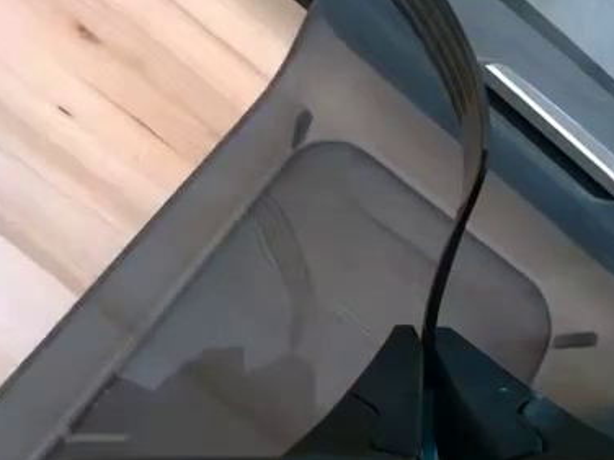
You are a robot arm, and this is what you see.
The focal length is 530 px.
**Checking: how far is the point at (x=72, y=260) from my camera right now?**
0.171 metres

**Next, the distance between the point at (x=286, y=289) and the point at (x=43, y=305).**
0.072 metres

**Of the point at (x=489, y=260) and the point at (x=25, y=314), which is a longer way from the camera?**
the point at (x=489, y=260)

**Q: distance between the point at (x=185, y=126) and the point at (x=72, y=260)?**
0.057 metres

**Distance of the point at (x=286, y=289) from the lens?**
0.180 metres

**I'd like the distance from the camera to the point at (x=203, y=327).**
0.172 metres

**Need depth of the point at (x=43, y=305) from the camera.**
0.166 metres

